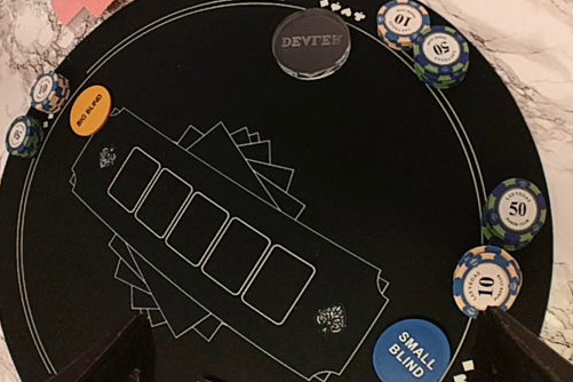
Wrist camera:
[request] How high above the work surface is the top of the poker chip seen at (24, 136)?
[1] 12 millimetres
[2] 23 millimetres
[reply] [2] 23 millimetres
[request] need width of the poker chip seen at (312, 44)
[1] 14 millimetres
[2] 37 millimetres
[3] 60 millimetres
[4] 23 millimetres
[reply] [3] 60 millimetres
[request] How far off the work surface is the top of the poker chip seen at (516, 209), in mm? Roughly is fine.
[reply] 21 millimetres
